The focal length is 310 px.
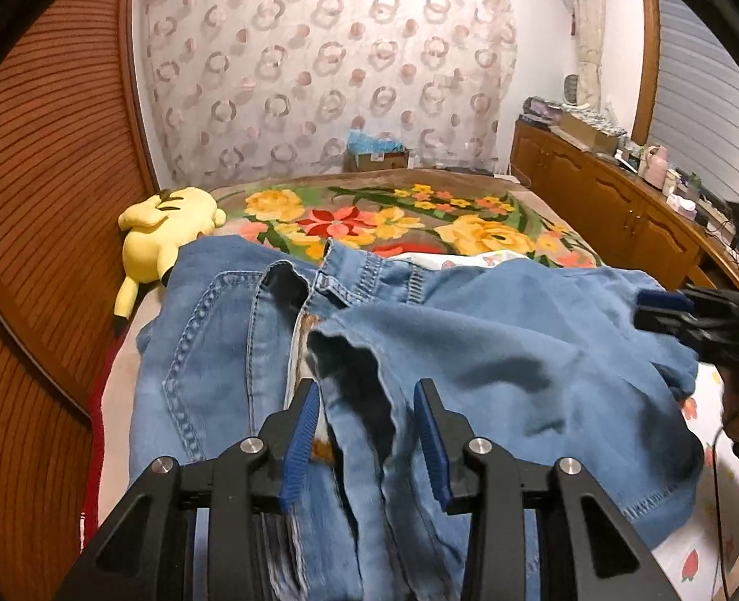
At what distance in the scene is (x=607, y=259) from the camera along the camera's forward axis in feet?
3.846

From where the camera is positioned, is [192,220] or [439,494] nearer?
[439,494]

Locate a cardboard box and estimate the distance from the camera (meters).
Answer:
(377,159), 1.536 meters

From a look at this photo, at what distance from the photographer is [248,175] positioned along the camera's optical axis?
165.6cm

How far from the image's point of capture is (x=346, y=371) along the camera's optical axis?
126 millimetres

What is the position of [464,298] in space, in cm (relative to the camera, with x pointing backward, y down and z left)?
(-18.4, -0.2, -5.8)

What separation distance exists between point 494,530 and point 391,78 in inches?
74.62

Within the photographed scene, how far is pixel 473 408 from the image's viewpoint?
0.139 meters

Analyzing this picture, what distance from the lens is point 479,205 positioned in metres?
1.027

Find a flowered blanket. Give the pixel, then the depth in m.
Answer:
(424, 222), 0.901 m

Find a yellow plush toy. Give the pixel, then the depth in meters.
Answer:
[165, 227], 0.609 meters

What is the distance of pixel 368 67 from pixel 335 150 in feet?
1.804

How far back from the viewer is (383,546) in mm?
88

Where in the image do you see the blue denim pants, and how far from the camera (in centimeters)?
(474, 357), 14.5 centimeters

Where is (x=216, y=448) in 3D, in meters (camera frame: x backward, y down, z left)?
(-0.131, 0.075, 0.078)

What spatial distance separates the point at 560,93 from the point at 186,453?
2.504 m

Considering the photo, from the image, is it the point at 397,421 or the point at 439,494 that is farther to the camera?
the point at 397,421

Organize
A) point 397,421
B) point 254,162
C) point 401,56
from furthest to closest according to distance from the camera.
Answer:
point 254,162 → point 401,56 → point 397,421

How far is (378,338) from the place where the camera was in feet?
0.459

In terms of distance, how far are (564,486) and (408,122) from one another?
191.2 cm

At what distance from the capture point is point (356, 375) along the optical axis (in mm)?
125

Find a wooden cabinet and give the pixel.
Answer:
(624, 217)
